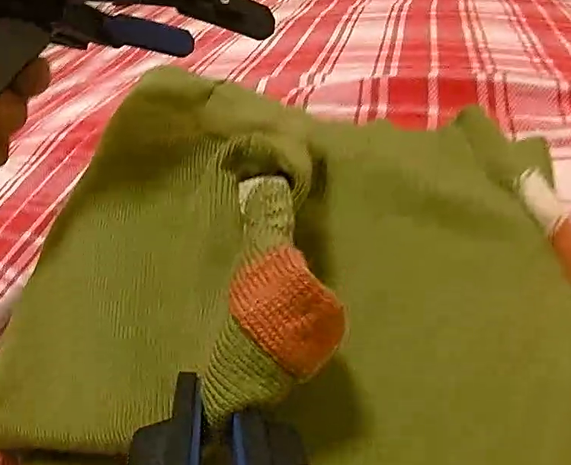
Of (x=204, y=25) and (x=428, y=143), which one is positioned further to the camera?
(x=204, y=25)

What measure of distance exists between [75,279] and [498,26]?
57.5 cm

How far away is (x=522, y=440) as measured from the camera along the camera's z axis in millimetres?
121

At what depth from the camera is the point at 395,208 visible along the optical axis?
8.80 inches

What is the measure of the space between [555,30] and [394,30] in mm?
222

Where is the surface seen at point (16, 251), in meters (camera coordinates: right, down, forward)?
(-0.197, 0.012, 0.305)

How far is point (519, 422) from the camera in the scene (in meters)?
0.13

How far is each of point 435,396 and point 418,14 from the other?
597 mm

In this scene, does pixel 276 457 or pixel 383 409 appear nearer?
pixel 276 457

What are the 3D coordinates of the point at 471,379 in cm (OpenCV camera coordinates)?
(6.4, 4.7, 14.4)

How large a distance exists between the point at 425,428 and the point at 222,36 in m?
0.67

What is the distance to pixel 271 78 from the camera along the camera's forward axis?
0.47m

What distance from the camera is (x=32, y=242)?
1.017ft

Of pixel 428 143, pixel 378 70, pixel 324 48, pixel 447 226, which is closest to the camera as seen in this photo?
pixel 447 226

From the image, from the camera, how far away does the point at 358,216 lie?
225 millimetres

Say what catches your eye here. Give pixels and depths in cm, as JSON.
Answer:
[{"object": "small green knit sweater", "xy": [434, 291], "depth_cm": 18.2}]

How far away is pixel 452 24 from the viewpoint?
1.773 ft

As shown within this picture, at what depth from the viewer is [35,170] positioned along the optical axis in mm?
413
